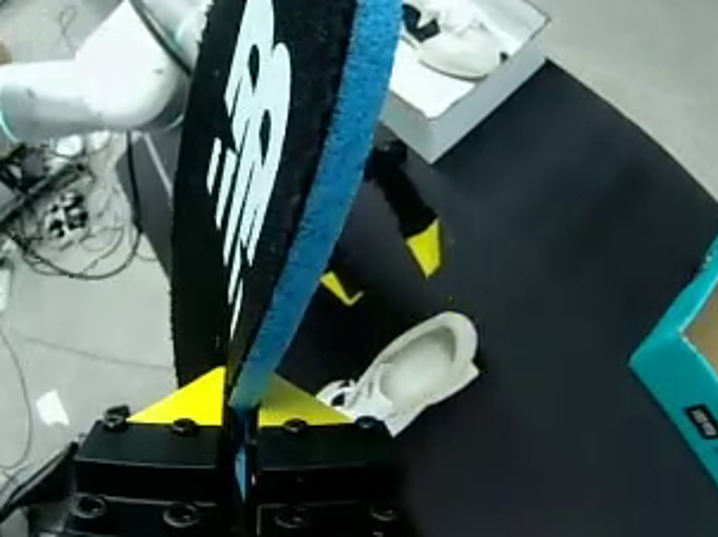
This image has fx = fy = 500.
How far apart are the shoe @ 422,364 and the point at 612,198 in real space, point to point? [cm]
About 37.0 centimetres.
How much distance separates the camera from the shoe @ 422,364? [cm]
About 57.3 centimetres.
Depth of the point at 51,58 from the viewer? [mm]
About 2136 millimetres.
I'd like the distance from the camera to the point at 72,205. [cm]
About 167.1 centimetres.
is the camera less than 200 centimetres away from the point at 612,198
Yes.
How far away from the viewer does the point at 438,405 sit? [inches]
About 24.0 inches.
